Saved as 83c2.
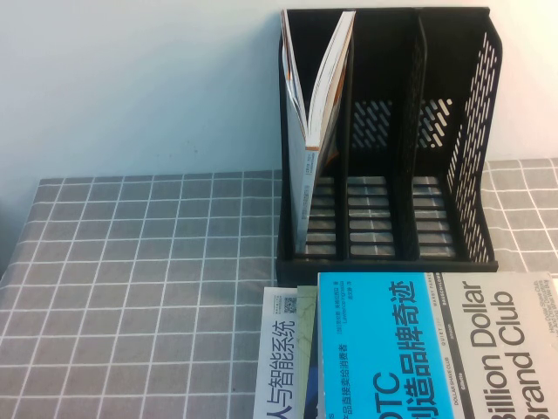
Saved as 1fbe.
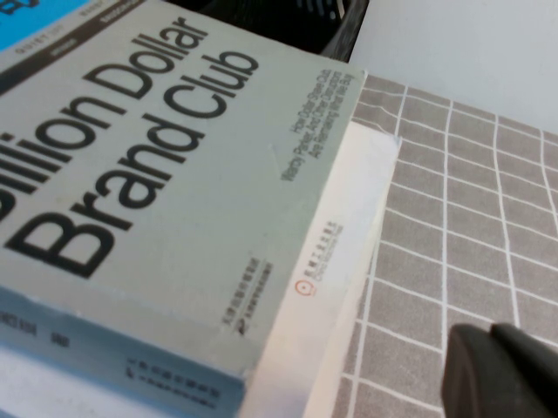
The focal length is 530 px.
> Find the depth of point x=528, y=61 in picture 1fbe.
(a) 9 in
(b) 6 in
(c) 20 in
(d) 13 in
c
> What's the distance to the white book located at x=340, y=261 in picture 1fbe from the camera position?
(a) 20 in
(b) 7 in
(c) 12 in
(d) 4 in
b
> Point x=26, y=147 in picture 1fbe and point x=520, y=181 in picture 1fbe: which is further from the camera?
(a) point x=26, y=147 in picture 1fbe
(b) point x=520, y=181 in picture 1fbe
b
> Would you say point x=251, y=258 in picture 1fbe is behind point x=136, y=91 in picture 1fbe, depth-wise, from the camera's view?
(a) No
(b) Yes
a
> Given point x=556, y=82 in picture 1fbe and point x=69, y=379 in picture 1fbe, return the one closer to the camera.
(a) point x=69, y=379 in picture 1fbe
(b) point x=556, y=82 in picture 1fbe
a
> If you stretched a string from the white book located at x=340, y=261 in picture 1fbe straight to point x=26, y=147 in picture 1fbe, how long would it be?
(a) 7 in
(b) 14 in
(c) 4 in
c
